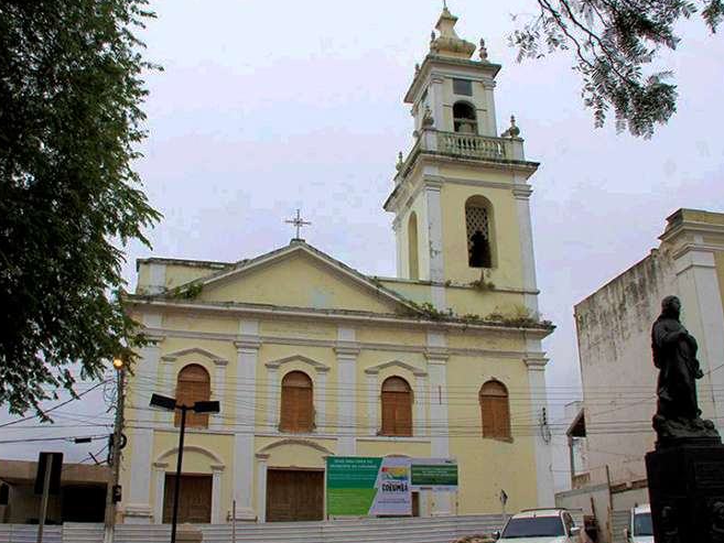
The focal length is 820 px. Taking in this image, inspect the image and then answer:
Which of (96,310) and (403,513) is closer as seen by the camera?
(96,310)

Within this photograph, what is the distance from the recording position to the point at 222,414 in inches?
928

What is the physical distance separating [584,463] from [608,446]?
16.9 feet

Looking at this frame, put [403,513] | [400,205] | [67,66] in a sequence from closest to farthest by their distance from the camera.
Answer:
[67,66] → [403,513] → [400,205]

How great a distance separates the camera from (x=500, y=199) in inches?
1125

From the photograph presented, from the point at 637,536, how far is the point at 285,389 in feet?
39.2

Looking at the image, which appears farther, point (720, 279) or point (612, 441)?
point (612, 441)

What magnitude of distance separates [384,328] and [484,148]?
777 centimetres

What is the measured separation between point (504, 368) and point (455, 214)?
17.9ft

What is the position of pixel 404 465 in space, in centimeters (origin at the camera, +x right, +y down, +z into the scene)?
(125, 566, 2396)

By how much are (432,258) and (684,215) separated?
26.7 feet

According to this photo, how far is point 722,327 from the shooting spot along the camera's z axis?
2553 cm

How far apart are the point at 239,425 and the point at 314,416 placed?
2249 mm

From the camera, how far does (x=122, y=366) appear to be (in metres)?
15.4

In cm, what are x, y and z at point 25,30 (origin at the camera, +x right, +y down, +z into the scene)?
(-419, -301, 1012)

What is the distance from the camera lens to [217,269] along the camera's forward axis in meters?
25.3

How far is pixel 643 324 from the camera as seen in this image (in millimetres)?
30266

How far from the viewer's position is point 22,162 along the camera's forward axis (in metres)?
10.4

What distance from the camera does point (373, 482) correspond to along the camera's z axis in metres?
23.5

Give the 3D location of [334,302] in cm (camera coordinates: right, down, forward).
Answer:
(-87, 98, 2591)

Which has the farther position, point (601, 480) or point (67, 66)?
point (601, 480)

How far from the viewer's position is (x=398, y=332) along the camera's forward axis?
26003 millimetres

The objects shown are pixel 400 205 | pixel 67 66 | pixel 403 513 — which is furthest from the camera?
pixel 400 205
